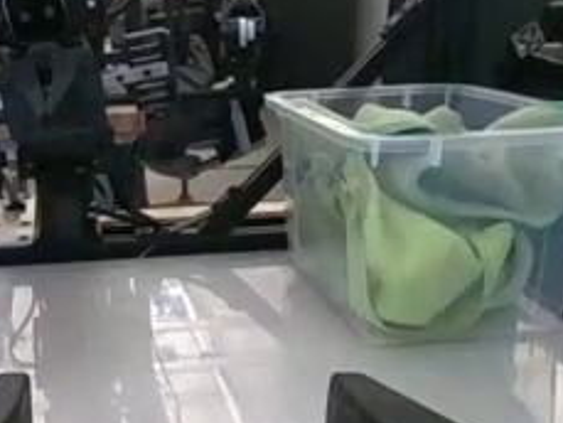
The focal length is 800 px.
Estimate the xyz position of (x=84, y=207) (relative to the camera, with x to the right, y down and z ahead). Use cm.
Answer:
(-19.0, -0.4, 75.2)

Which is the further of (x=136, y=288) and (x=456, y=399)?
(x=136, y=288)

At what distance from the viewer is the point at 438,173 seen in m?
0.555

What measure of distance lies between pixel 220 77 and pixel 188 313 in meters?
1.438

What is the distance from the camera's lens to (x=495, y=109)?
694 mm

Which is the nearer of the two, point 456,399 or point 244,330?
point 456,399

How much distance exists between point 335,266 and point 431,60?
0.837 feet

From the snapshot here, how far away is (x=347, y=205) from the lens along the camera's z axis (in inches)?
23.78

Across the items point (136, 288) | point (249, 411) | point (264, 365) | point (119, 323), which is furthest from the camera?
point (136, 288)

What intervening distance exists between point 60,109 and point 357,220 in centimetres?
23.1

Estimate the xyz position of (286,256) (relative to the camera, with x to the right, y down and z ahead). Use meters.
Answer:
(0.002, 0.044, 0.777)

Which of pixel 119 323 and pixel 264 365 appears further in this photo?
pixel 119 323

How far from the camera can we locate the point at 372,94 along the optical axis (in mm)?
773

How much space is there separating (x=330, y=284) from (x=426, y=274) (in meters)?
0.094

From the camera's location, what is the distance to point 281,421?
0.479m

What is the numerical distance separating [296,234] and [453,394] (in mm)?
247

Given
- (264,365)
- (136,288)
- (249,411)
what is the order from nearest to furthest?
1. (249,411)
2. (264,365)
3. (136,288)

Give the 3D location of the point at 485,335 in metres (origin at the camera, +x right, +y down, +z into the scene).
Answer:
(0.144, 0.092, 0.614)

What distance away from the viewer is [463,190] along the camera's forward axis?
0.568 meters

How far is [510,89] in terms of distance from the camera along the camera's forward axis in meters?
0.831

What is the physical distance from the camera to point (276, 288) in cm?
69.5

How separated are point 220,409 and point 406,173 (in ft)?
0.650

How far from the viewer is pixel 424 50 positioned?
0.797 meters
